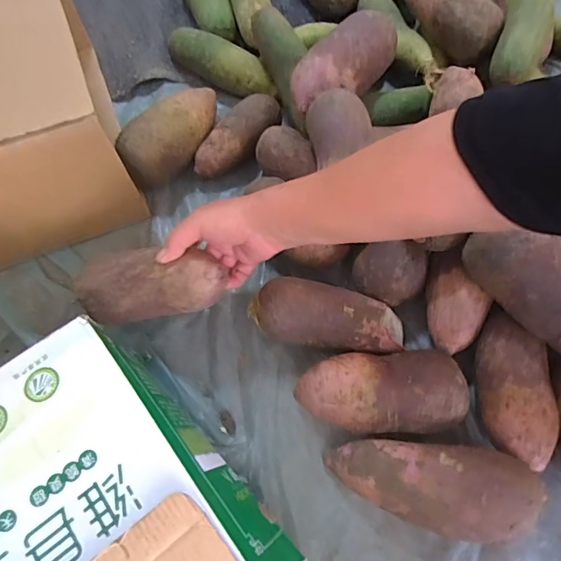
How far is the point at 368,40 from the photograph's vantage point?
1.765 ft

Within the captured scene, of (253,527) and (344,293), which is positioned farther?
(344,293)

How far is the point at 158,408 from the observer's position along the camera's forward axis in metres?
0.352

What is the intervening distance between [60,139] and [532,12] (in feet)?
1.791

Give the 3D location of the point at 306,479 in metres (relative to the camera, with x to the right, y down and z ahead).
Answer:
(0.025, 0.192, 0.435)

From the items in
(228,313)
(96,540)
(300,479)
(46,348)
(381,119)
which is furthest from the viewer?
(381,119)

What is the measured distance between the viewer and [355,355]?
0.438 metres

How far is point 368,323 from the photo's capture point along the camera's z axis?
1.442 ft

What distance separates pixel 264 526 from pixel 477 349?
0.256 m

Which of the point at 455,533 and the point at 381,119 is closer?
the point at 455,533

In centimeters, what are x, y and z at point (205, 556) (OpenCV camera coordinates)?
(-4.7, 17.3, 28.3)

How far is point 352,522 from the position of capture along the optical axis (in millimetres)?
421

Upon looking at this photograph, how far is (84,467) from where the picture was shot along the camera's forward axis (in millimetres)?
322

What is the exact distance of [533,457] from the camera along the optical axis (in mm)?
393

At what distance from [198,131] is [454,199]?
387 mm

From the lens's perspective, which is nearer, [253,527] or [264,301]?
[253,527]

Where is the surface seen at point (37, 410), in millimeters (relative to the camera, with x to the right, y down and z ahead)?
(-185, 99, 343)

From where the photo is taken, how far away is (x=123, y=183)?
0.513m

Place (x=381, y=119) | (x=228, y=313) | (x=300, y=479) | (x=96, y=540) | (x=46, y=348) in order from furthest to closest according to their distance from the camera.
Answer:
(x=381, y=119) > (x=228, y=313) > (x=300, y=479) > (x=46, y=348) > (x=96, y=540)

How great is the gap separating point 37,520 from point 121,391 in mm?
98

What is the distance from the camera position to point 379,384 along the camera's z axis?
0.403 meters

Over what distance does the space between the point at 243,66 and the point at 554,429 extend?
0.564 metres
